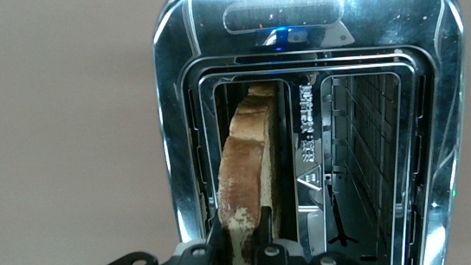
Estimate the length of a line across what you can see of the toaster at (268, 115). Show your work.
True size: about 14.9 cm
Edges: (159, 107), (460, 131)
Apparent size = sqrt((460 - 159)^2 + (131 - 107)^2) = 302 px
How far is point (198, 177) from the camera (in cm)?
17.5
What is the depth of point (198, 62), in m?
0.157
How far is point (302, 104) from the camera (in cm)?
16.1
